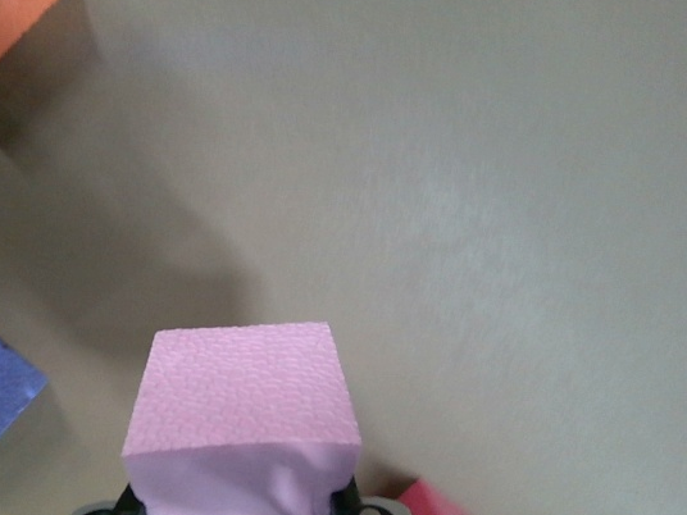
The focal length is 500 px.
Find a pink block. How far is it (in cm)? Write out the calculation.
Position in the image: (241, 445)
Edges: (124, 459), (355, 459)
Size in the image = 355 - 124 = 231 px
Actual size: about 5.3 cm
Depth = focal length * actual size / size in the image = 500 * 5.3 / 231 = 11.5 cm
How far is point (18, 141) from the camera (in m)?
0.217
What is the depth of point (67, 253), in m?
0.231
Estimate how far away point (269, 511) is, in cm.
12.2
